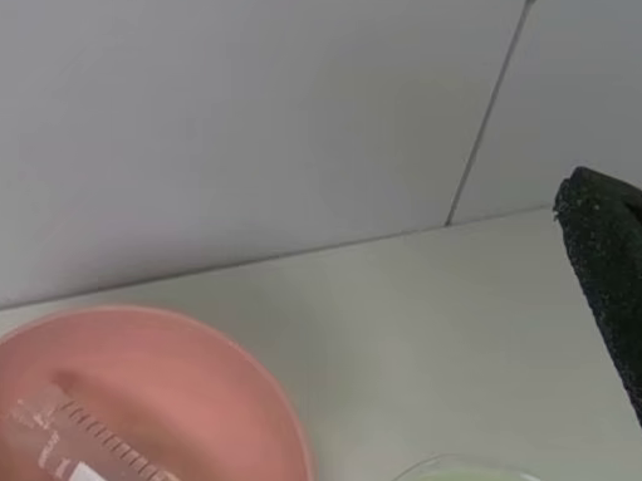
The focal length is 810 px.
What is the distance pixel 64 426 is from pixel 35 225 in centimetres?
9.9

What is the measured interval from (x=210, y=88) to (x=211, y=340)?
0.108 metres

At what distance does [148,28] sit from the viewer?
31.1 centimetres

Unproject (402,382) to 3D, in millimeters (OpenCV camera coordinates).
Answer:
(39, 72, 426)

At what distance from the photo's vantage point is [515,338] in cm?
45.4

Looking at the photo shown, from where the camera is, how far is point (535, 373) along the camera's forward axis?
0.442 meters

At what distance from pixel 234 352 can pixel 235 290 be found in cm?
11.7

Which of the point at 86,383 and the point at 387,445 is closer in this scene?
the point at 86,383

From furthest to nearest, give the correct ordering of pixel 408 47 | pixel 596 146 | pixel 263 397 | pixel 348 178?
pixel 596 146
pixel 348 178
pixel 408 47
pixel 263 397

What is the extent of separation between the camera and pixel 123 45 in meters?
0.313

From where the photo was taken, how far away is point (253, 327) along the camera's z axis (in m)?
0.432

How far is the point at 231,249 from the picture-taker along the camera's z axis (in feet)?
1.447

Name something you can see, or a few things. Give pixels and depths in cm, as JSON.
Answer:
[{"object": "pink bowl", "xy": [191, 368], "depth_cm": 34.6}]

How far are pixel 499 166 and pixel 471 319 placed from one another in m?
0.085

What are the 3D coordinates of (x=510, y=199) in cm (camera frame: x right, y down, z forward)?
(10.7, -2.4, 49.7)

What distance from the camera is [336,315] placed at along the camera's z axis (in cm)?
44.5

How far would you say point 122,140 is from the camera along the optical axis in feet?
1.151

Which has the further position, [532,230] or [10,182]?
[532,230]
